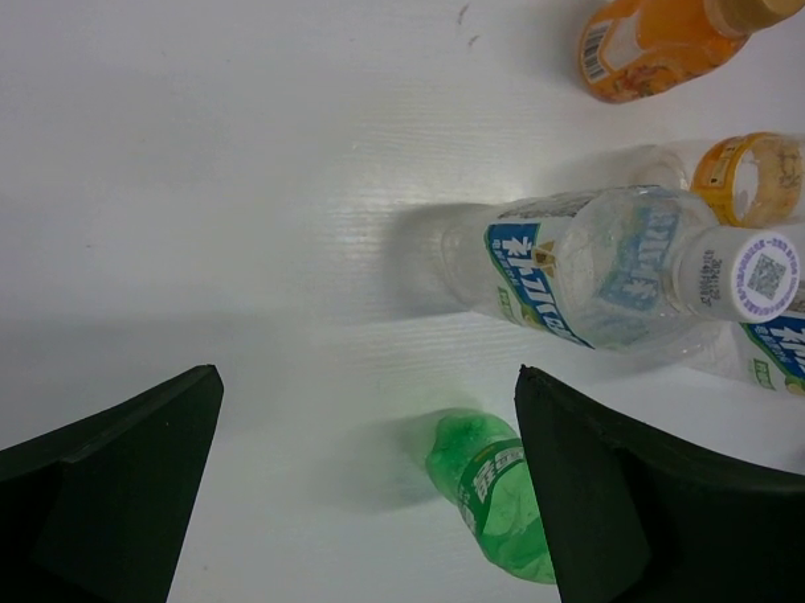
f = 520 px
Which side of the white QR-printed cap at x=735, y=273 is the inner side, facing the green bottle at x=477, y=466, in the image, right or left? left
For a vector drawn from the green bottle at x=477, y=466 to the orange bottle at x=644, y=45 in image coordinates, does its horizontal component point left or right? right
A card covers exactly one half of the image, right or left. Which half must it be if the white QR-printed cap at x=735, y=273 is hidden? right
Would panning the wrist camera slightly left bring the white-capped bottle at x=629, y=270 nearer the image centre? no
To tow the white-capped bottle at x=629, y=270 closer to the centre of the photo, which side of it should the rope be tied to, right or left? left
